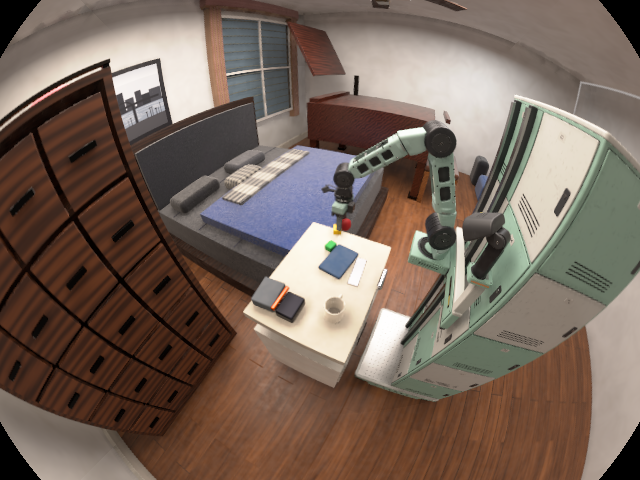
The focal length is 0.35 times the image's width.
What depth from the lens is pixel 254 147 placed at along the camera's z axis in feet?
10.013

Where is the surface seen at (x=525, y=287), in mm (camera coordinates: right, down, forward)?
(462, 107, 339)

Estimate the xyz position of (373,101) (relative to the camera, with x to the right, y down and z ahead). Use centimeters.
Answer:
(83.2, -215.3, 291.8)

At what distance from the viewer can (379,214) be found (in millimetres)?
2591

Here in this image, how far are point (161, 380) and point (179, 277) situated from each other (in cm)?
67.5

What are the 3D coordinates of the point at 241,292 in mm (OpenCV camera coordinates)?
(-714, 478, 1896)

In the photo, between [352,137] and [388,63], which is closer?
[352,137]

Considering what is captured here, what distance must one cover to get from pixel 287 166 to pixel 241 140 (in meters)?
1.089

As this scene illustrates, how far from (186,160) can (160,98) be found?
84.4 cm

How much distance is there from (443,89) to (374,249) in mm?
3814

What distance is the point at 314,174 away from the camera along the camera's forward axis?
2168mm

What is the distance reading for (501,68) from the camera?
2070 mm

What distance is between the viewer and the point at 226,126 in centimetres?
241.2

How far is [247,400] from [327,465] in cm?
72.2

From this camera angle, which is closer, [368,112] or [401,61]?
[368,112]

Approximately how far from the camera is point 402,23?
239.2cm

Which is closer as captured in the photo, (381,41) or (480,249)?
(480,249)

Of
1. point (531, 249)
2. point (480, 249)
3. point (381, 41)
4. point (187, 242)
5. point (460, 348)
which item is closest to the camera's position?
point (531, 249)

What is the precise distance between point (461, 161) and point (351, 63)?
9.626 feet

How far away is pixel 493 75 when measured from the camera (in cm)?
224.9

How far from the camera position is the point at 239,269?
5.710ft

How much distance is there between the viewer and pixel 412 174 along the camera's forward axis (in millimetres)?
3545

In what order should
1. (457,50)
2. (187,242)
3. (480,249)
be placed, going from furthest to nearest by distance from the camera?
(457,50) > (187,242) > (480,249)
